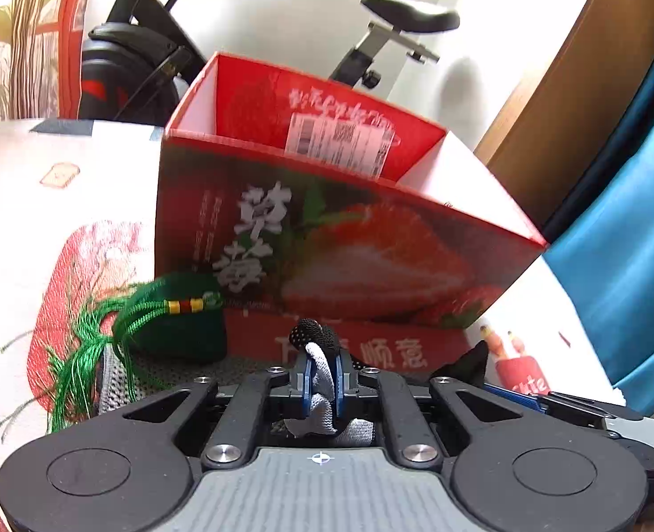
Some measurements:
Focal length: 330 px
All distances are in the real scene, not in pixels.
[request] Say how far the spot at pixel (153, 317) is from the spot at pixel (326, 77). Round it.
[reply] 107 cm
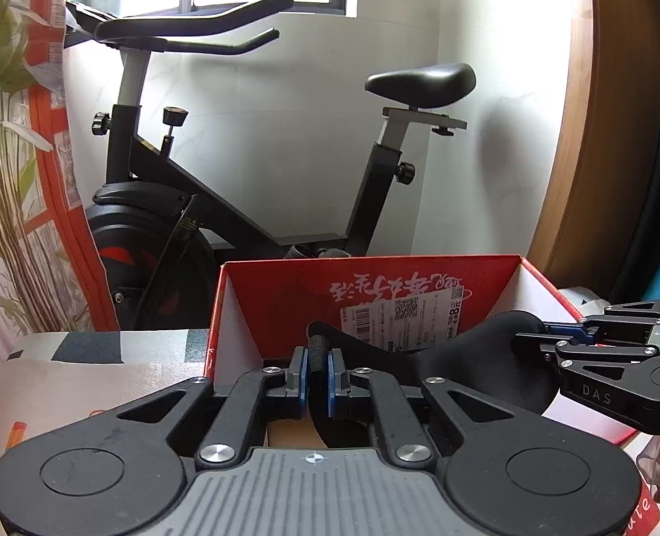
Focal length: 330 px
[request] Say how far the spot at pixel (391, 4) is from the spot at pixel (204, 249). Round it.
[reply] 89 cm
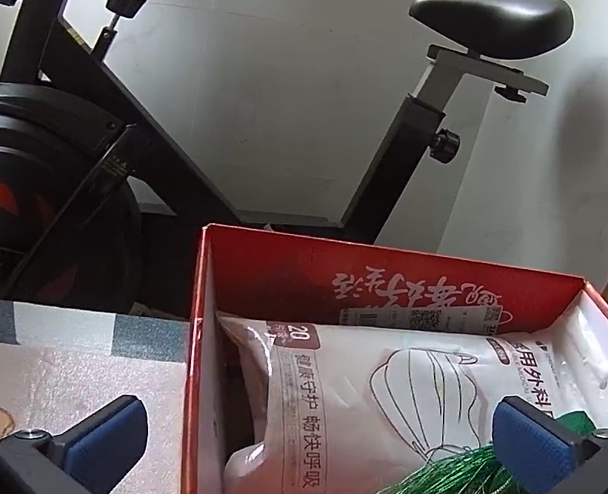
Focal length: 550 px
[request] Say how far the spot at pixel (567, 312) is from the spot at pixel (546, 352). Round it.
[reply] 5 cm
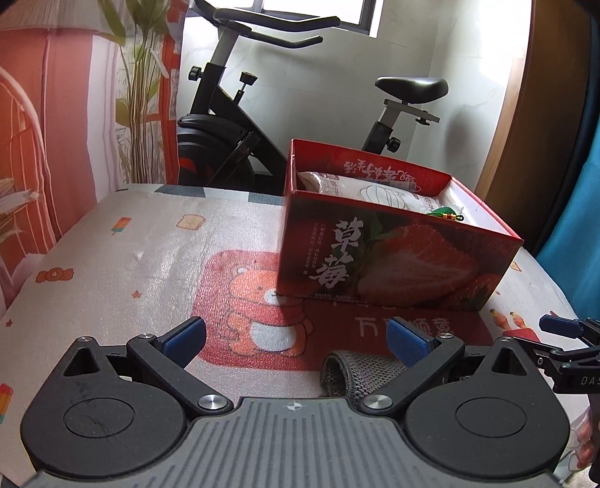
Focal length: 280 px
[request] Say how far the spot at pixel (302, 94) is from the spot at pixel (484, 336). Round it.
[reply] 108 cm
